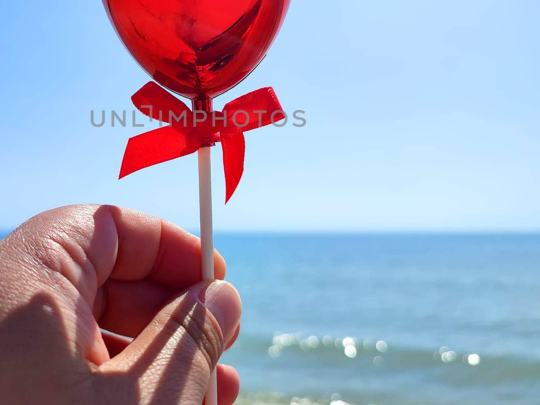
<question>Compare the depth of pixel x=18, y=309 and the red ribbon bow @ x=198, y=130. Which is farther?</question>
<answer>red ribbon bow @ x=198, y=130</answer>
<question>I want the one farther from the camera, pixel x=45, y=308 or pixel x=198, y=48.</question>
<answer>pixel x=198, y=48</answer>
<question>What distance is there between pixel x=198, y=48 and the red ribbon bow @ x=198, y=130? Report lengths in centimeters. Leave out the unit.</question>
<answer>2.4</answer>
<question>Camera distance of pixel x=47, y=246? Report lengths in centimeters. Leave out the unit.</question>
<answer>18.2</answer>
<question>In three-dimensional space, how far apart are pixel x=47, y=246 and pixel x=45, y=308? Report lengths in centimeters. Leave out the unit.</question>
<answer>2.1</answer>
